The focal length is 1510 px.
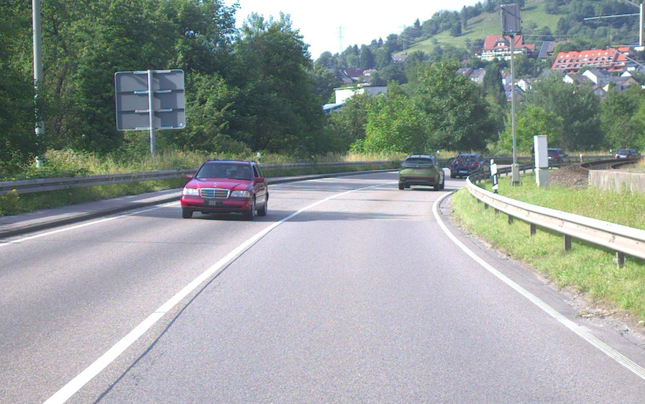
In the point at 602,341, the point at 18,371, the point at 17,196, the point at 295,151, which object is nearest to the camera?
the point at 18,371

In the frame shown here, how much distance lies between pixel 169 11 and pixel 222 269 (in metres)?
51.7

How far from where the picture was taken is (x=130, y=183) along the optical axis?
4668cm

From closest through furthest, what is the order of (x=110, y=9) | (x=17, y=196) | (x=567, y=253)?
(x=567, y=253), (x=17, y=196), (x=110, y=9)

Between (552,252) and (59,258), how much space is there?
6.91 metres

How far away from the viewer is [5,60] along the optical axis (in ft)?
119

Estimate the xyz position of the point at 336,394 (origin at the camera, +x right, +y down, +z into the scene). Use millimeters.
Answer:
(88, 1213, 9612)

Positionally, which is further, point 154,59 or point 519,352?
point 154,59

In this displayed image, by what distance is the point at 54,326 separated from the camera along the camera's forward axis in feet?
42.8

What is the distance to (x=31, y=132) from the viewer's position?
134 ft

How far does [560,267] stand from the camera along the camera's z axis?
19.3m

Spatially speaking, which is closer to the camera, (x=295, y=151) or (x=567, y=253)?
(x=567, y=253)

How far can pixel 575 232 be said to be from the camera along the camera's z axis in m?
23.5

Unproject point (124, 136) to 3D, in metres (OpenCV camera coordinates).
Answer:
(-8.65, -2.83, 66.03)

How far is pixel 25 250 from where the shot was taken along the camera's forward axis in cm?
2233

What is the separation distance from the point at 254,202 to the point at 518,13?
17.8m

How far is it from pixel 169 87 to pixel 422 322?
46460 mm

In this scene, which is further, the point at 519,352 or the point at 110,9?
the point at 110,9

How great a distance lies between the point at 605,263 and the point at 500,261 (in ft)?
12.1

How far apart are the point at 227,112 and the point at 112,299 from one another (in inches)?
2385

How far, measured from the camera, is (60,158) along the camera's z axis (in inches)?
1700

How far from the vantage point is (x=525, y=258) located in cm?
2231

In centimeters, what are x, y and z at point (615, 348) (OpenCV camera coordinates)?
(235, 117, 1210)
